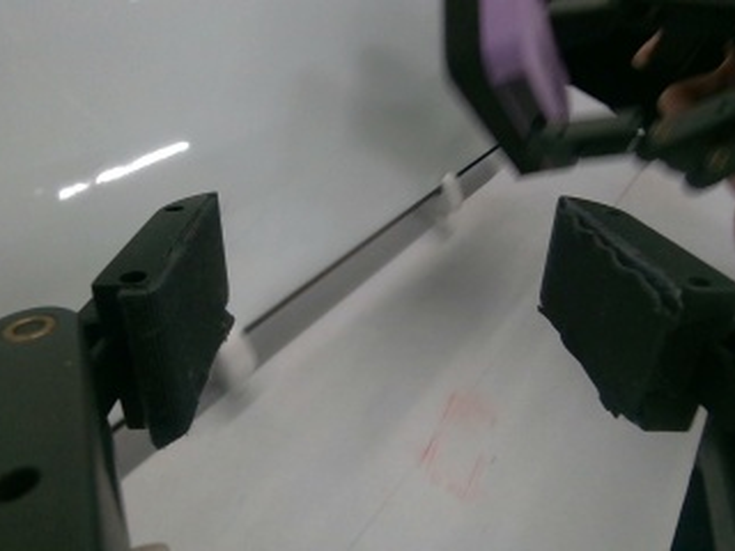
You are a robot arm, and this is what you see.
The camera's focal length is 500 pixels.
(1) How far are the surface at (51,67) and the surface at (354,281) from each other, in centimetres? No need to be exact.
Solution: Roughly 17 cm
(2) Estimate the camera's range to the surface at (412,49). [centimetres] No need to be exact.
Solution: Roughly 27 cm
(3) From where this photo was taken, how far away is the surface at (354,281), in centimetres? No need to be exact.
Solution: Roughly 27 cm
